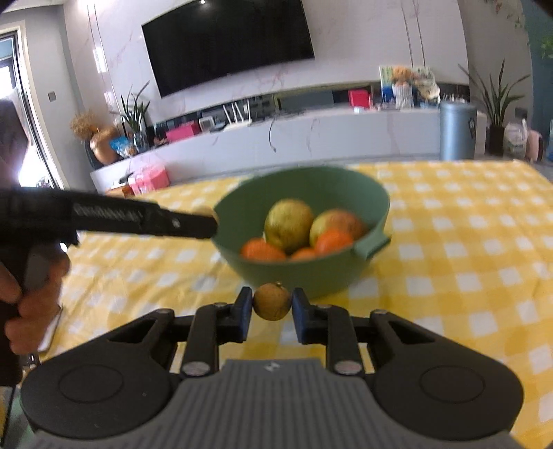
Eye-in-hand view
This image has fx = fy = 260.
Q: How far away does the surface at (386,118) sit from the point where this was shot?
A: Roughly 1.43 metres.
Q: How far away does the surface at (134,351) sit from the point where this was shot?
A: Roughly 0.06 metres.
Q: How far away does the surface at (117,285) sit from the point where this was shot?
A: Roughly 0.35 metres.
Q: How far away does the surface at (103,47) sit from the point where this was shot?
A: Roughly 1.55 metres.
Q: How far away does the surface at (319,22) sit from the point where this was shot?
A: Roughly 1.32 metres.
